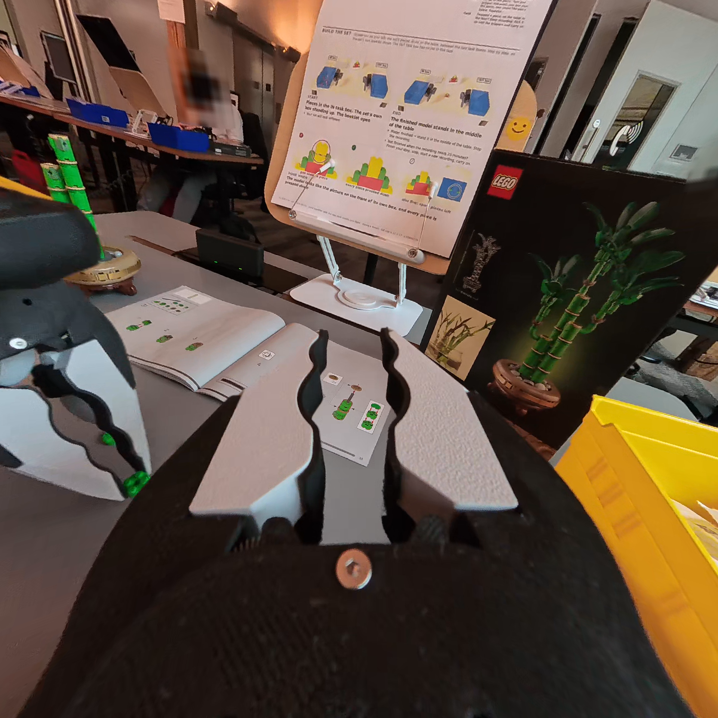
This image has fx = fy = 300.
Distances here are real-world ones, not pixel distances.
Based on this photo, what's the distance between pixel column 609, row 356 and pixel column 558, row 415?
Answer:
73mm
I'd like to know the distance between pixel column 1, row 695 and pixel column 413, row 672.
Answer:
235mm
Looking at this photo, what's the depth of pixel column 1, row 695?
Answer:
142mm
Give me the range from the camera to pixel column 472, row 352.
Answer:
348mm
What's the depth to pixel column 558, row 415?
Answer:
300mm
Am I right that pixel column 413, row 672 is closer to the camera than pixel column 346, row 171, or not? Return a boolean.
Answer:
true
Any idea how far pixel column 346, row 171 is from pixel column 472, row 352?
Answer:
308mm
